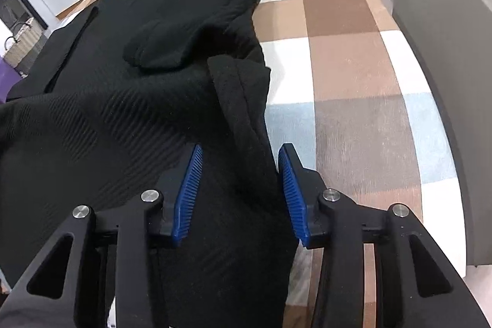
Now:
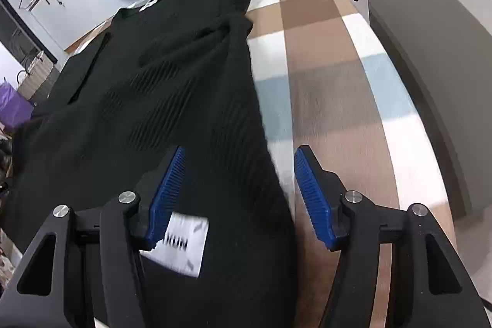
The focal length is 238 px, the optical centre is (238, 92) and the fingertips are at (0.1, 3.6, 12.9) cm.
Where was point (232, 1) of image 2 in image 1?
out of view
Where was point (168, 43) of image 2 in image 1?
[162, 31]
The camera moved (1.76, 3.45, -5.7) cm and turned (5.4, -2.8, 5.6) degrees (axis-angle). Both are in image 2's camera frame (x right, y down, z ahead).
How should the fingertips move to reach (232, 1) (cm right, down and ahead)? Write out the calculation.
Match in image 1: out of view, so can't triangulate
Estimated depth: about 33.0 cm
Right of the camera: about -0.8 cm
Down from the camera: about -13.3 cm
From the fingertips = (right, down, depth) - fingertips = (-0.8, -13.3, 33.0) - (0.1, 3.6, 12.9) = (-0.9, -16.9, 20.1) cm
Between the fingers? no
